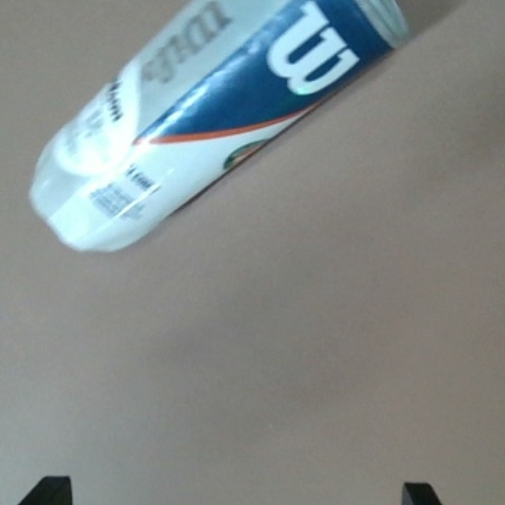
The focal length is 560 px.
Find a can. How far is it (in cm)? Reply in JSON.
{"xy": [289, 25], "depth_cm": 22.6}
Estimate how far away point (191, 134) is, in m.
0.262
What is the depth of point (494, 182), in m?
0.303
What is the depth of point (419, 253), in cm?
33.4
